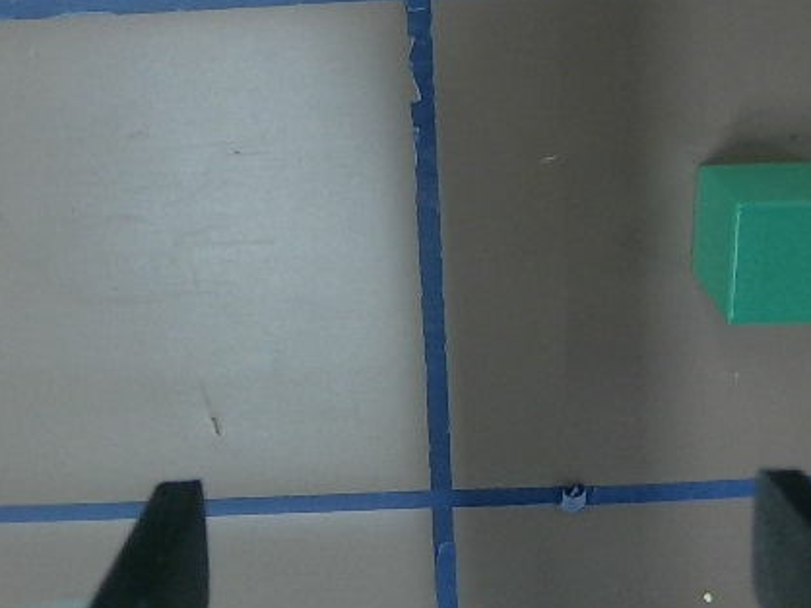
[INFO] Euclidean distance to the green block at (778, 226) from fingertips: 21.4 cm
